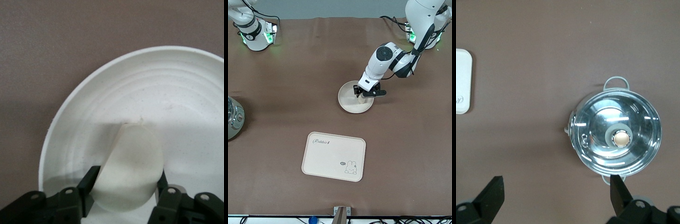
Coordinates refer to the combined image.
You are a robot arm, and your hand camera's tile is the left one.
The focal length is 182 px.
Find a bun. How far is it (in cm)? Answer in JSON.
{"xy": [130, 170], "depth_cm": 12.4}
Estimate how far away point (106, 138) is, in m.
0.15
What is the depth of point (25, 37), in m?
0.13
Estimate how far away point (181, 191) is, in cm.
12.2
